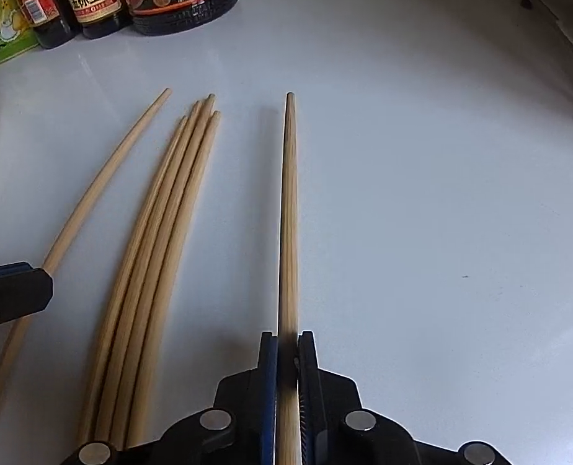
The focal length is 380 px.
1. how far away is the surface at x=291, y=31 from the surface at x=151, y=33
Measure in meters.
~0.125 m
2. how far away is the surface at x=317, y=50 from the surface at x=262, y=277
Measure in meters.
~0.170 m
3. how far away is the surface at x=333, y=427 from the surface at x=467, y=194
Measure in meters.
~0.132 m
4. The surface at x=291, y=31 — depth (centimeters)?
Estimated at 25.8 cm.
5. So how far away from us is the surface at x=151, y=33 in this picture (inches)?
Looks like 11.2 in.
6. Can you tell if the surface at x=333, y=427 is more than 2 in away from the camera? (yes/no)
yes
